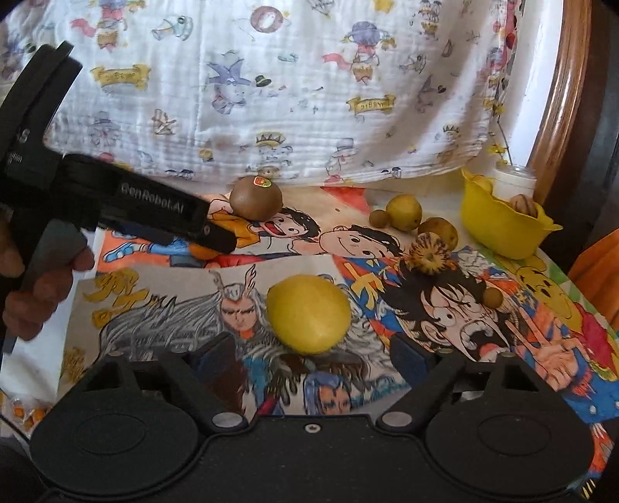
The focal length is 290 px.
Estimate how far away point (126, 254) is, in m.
0.243
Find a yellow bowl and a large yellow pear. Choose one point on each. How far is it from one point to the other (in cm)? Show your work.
Yellow bowl: at (512, 235), depth ≈ 38.5 cm
Large yellow pear: at (308, 311), depth ≈ 19.0 cm
Gap across the image ≈ 33.5 cm
Depth gap = 38.5 - 19.0 = 19.5 cm
Straight-line distance = √(gap across the image² + depth gap²) = √(33.5² + 19.5²) = 38.8 cm
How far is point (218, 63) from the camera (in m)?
0.241
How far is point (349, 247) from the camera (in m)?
0.351
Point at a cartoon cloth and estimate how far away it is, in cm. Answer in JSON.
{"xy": [381, 76], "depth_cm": 30.4}
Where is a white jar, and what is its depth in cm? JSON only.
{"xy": [512, 180], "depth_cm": 37.6}
